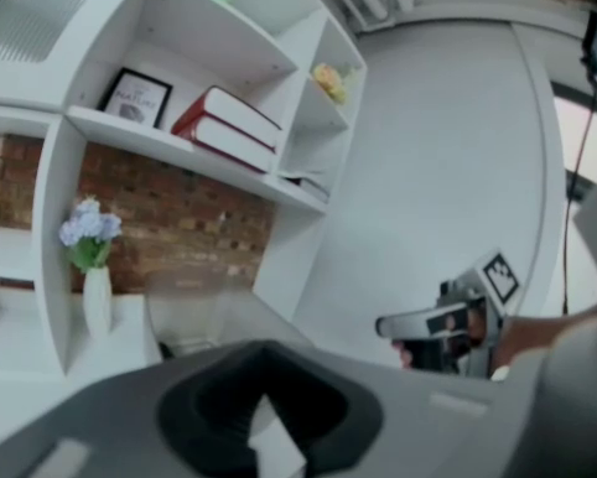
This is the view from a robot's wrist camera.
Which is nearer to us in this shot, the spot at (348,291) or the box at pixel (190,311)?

The box at pixel (190,311) is the nearer one.

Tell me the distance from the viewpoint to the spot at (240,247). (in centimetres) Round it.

78 cm.

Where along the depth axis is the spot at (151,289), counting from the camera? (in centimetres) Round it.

35 cm.

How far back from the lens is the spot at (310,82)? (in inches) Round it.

Approximately 17 in.

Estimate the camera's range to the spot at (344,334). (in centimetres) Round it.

I'd estimate 86 cm.

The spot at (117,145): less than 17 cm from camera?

No

